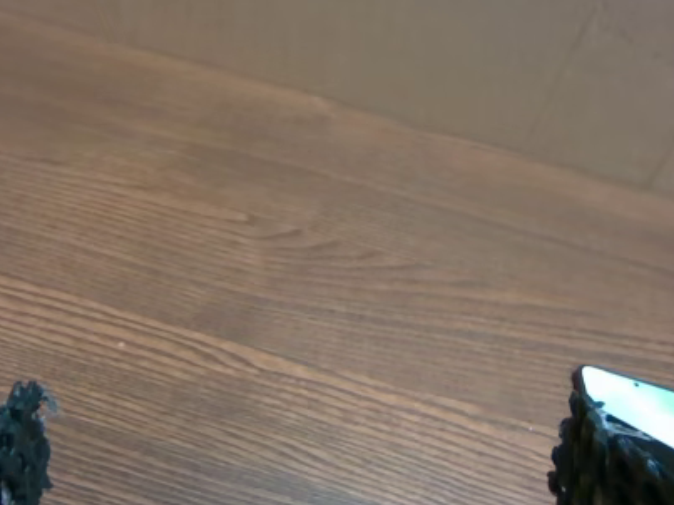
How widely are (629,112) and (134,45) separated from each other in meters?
0.544

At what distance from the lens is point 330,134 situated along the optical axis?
0.540 m

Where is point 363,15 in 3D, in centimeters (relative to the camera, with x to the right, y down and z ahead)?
(2.7, -24.4, 55.5)

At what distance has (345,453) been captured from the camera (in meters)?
0.274

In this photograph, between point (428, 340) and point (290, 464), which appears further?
point (428, 340)

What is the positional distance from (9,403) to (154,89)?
1.618 ft

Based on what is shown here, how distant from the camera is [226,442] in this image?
262 millimetres

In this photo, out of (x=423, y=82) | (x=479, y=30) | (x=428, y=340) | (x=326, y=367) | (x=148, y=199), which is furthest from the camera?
(x=423, y=82)

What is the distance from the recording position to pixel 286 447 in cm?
26.8

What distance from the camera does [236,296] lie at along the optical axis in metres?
0.337

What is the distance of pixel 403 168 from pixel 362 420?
11.50 inches

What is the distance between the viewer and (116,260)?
335mm

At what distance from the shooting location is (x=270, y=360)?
30.7 centimetres

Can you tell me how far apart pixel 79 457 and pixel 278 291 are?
15.1 centimetres

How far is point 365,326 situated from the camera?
1.133 ft

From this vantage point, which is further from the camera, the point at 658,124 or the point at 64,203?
the point at 658,124

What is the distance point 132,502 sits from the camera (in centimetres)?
22.9

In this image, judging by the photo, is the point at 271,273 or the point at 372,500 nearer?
the point at 372,500

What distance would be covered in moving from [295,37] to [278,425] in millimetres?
437

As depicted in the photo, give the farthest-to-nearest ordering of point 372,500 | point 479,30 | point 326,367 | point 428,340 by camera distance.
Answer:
point 479,30 > point 428,340 > point 326,367 > point 372,500

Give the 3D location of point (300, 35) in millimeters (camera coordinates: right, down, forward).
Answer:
(-40, -232, 573)

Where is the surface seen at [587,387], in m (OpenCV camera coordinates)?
(0.153, 0.082, 0.342)

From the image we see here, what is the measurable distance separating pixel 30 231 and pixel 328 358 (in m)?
0.205
